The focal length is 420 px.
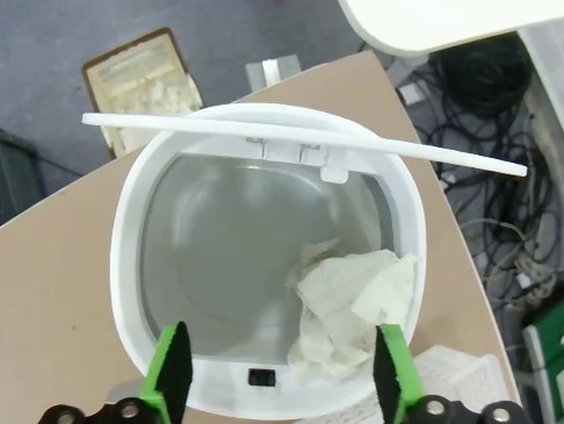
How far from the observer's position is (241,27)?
1195 millimetres

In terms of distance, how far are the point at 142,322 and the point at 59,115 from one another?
3.849 ft

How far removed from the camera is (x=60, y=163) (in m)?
1.107

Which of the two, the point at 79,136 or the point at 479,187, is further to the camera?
the point at 479,187

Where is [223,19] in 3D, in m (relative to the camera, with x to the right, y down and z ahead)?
(-0.181, -0.588, 1.191)

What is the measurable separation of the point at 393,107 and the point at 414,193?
0.163m

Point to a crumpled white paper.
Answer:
[351, 302]

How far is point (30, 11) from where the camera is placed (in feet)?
3.669

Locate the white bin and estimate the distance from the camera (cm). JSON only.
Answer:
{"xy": [142, 237], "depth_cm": 17.7}

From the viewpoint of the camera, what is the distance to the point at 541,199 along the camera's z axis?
1265 mm

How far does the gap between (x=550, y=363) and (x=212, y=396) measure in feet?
4.357

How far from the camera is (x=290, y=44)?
120.9 centimetres

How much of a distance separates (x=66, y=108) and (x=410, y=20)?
3.609 ft

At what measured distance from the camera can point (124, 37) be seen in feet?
3.783

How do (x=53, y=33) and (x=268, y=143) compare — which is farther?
(x=53, y=33)

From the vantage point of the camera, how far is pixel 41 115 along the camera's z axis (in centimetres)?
110.8

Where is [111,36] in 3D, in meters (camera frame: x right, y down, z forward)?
(-0.523, -0.539, 1.149)

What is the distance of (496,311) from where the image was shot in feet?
4.003

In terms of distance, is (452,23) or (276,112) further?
(452,23)
